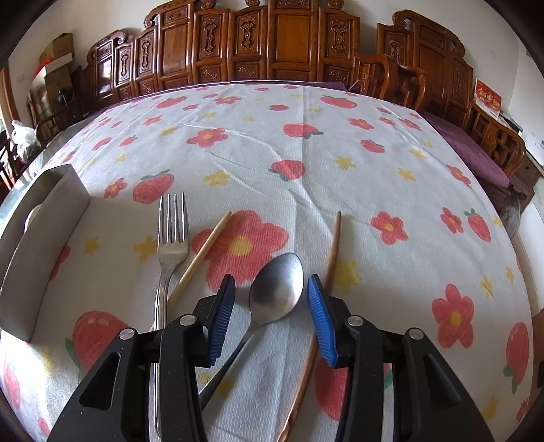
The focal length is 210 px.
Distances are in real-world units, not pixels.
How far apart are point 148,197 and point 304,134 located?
0.202m

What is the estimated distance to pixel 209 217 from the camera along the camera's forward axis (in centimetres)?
16.4

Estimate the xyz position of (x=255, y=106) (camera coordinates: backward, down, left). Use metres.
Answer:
(-0.323, -0.217, 0.026)

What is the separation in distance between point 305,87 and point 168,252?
1.610 feet

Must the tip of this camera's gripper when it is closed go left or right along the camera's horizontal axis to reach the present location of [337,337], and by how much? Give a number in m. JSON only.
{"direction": "right", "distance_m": 0.024}

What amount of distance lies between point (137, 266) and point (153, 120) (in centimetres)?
32.8

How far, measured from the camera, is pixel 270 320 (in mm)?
113

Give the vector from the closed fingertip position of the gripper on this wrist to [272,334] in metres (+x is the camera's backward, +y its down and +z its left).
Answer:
(0.020, 0.024, 0.000)

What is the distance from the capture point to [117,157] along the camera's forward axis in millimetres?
240

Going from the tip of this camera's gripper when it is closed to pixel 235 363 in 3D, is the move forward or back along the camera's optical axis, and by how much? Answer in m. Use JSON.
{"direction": "back", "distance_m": 0.031}

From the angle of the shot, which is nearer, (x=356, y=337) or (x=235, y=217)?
(x=356, y=337)

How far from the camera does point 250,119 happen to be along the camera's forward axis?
284 millimetres

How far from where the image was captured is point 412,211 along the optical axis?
0.555ft

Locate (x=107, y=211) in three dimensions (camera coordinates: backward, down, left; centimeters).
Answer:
(-17.1, -1.9, 17.3)

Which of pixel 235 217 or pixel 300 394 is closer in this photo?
pixel 300 394

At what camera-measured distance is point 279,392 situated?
88 millimetres

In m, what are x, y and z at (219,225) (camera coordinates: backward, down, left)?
(-0.154, -0.003, 0.039)

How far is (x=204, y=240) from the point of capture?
150mm

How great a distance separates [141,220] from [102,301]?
8.1 centimetres

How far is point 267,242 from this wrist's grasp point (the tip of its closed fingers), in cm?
3.3

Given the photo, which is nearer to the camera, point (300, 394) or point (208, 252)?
point (300, 394)

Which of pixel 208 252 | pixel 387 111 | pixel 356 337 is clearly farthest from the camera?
pixel 387 111

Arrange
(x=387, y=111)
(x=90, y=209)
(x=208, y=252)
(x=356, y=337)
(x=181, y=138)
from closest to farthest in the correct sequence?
(x=356, y=337)
(x=208, y=252)
(x=90, y=209)
(x=181, y=138)
(x=387, y=111)

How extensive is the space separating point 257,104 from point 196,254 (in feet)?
1.010

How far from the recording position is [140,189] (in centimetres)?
19.0

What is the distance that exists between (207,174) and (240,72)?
3.524 feet

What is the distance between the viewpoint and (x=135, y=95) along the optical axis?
1.000m
